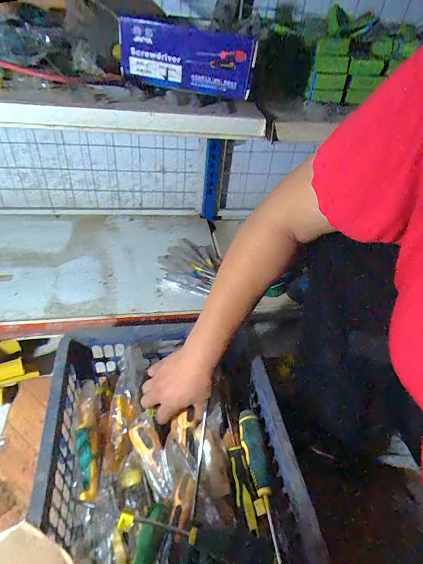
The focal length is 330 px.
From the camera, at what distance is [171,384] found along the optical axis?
478 mm

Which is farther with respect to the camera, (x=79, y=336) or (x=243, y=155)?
(x=243, y=155)

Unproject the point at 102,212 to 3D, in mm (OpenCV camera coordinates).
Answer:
(-309, -197, 951)

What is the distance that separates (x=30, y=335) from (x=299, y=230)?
53.8 centimetres

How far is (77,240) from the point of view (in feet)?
2.736

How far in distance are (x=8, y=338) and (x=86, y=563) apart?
0.385 m

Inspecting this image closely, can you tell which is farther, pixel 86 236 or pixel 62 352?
pixel 86 236

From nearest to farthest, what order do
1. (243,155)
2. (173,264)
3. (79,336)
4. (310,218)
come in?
(310,218)
(79,336)
(173,264)
(243,155)

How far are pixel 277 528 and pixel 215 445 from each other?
0.406 feet

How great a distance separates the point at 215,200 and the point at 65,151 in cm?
42.0

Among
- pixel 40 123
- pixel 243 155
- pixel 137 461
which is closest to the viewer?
pixel 40 123

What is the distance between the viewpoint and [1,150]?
775mm

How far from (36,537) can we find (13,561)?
0.018 meters

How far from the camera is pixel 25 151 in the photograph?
31.45 inches

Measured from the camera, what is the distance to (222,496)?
43.6 cm

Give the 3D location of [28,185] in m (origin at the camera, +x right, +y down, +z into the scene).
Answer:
(-0.474, -0.250, 0.868)

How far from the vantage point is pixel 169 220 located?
3.151ft

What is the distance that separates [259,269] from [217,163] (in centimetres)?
62.7

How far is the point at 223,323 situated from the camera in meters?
0.423

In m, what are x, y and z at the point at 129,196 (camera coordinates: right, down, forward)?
(-0.237, -0.246, 0.964)

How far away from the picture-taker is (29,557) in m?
0.244

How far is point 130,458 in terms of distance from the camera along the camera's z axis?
479 millimetres

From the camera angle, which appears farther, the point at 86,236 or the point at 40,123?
the point at 86,236
